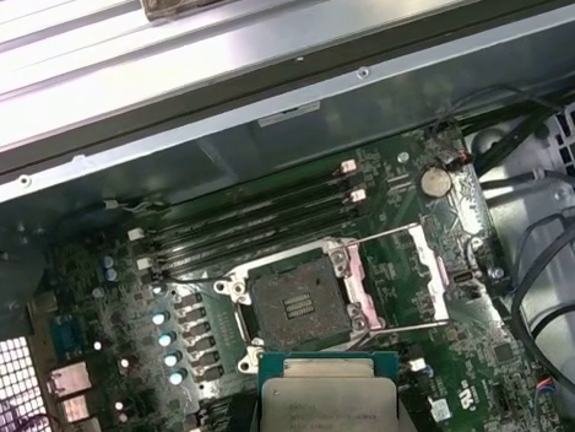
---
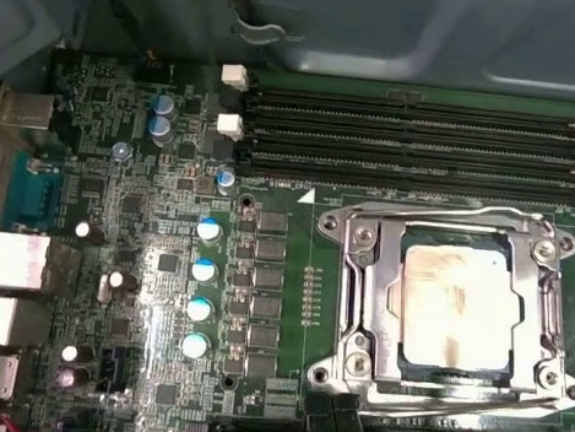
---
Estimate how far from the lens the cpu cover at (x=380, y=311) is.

Somewhere near 17.3 cm.

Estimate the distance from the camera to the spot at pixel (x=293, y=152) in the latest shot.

I'd estimate 19.0 cm.

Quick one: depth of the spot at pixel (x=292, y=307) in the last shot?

The camera is 17.8 cm from the spot at pixel (x=292, y=307) in the last shot.

